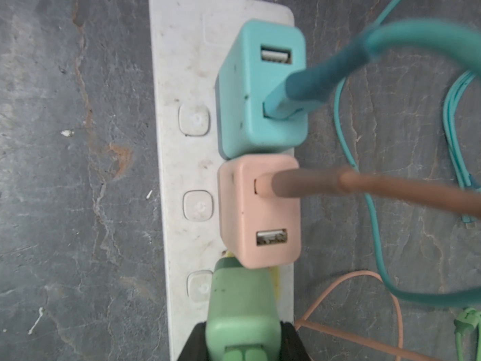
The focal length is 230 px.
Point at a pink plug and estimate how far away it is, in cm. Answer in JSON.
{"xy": [259, 222], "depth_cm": 8.5}
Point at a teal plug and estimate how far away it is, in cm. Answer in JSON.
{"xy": [266, 54], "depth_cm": 8.1}
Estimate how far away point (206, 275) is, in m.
0.125
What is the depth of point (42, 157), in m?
0.125
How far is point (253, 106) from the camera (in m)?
0.079
